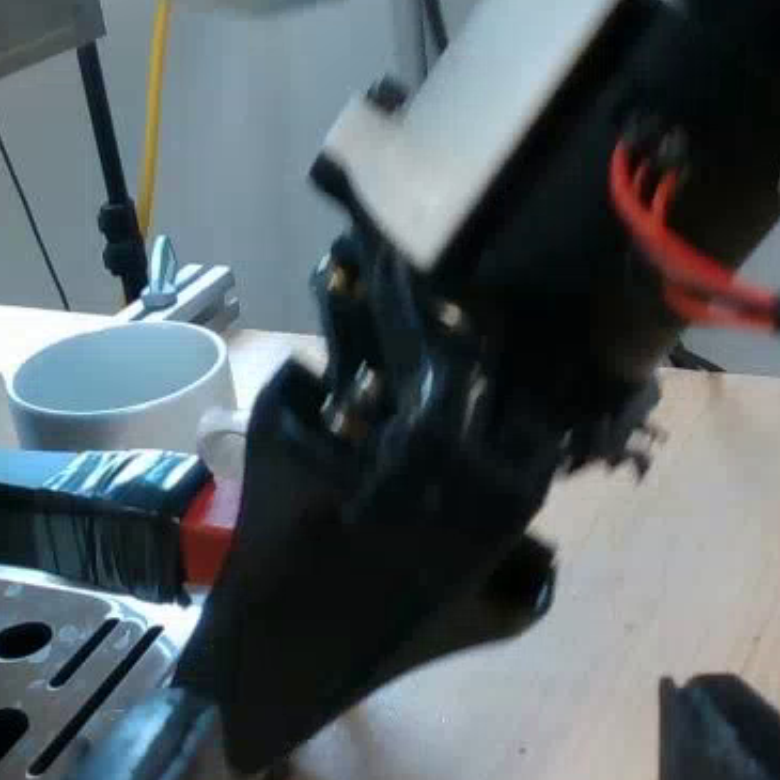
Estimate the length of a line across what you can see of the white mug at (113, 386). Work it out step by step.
Physical size ≈ 8.2 cm
Edge pixels: (7, 386), (231, 386)
Size in the image = 231 - 7 = 224 px
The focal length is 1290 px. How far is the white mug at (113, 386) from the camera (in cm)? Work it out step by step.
Depth = focal length * physical size / size in the image = 1290 * 8.2 / 224 = 47.2 cm
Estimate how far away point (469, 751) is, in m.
0.420
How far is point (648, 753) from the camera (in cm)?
41.4
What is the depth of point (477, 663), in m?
0.459
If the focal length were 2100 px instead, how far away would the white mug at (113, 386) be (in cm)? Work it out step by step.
Depth = focal length * physical size / size in the image = 2100 * 8.2 / 224 = 76.9 cm
